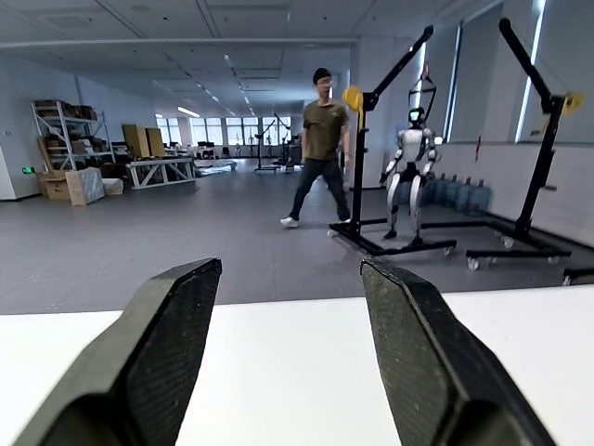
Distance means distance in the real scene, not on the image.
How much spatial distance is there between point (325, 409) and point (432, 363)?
297 mm

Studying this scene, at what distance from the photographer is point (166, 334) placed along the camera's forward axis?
6.3cm

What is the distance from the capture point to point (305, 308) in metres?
0.490

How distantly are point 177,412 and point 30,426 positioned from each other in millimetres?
30

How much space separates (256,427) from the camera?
0.289 metres

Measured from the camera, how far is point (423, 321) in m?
0.061

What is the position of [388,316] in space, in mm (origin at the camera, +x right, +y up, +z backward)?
(25, -20, -77)

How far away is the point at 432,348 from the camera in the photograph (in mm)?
56

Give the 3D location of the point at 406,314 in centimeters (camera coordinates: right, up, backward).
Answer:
(2.6, -1.7, -6.7)

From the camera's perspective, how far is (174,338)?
0.066 metres

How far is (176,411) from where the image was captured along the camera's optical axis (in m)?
0.067

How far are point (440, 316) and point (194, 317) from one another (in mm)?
61

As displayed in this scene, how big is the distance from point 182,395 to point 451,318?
6.6 centimetres

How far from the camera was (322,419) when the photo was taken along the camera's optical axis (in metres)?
0.297

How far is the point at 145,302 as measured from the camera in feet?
0.211

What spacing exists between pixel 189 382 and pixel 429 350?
6.0cm

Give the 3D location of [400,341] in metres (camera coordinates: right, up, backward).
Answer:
(0.025, -0.024, -0.069)
